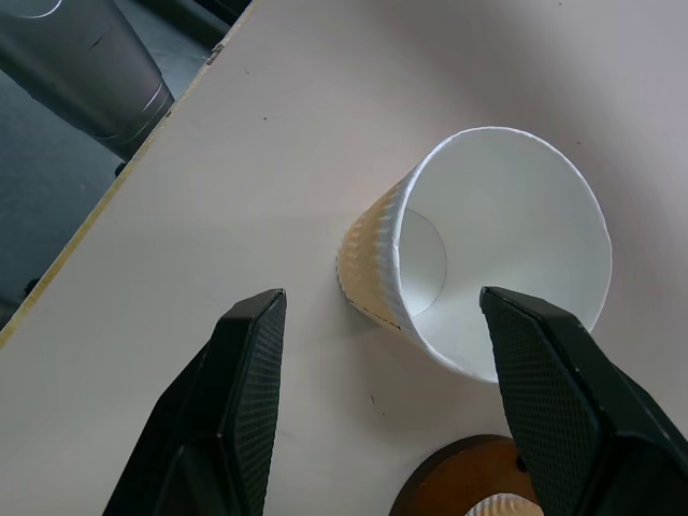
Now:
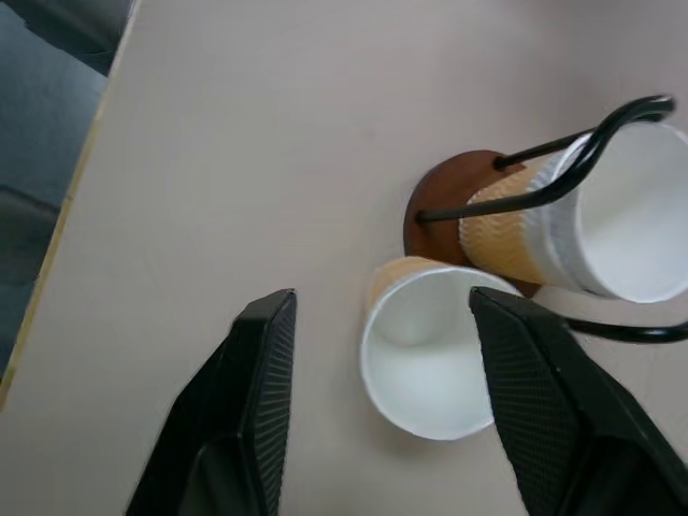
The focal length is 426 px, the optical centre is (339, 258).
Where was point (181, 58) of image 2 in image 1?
[157, 263]
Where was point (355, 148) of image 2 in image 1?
[354, 408]
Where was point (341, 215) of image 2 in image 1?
[315, 494]
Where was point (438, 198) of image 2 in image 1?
[445, 493]
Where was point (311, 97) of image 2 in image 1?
[314, 335]
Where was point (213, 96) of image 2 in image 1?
[186, 317]
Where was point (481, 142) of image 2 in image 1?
hidden
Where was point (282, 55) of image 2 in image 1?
[290, 277]
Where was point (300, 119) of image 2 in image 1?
[292, 362]
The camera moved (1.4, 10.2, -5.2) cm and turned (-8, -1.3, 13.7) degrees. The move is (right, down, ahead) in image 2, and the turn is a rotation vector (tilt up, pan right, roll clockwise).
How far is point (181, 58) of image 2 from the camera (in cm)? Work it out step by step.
Same point in image 1: (157, 263)
Lens distortion: small
Without the rotation = (157, 263) rotated by (8, 1.3, -13.7) degrees = (167, 246)
Parallax in y = 246 − 58 = 188 px
Pixels from centre = 246 − 258 = -12 px
Depth = (focal length × move down − pixels from centre × move ahead) ÷ parallax = (426 × 10.2 − (-12) × (-5.2)) ÷ 188 = (4345.2 − 62.4) ÷ 188 = 4282.8 ÷ 188 = 22.8 cm
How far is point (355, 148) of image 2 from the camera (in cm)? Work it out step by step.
Same point in image 1: (354, 408)
Lens distortion: small
Without the rotation = (354, 408) rotated by (8, 1.3, -13.7) degrees = (390, 336)
Parallax in y = 336 − 148 = 188 px
Pixels from centre = 336 − 258 = 78 px
Depth = (focal length × move down − pixels from centre × move ahead) ÷ parallax = (426 × 10.2 − 78 × (-5.2)) ÷ 188 = (4345.2 − (-405.6)) ÷ 188 = 4750.8 ÷ 188 = 25.3 cm
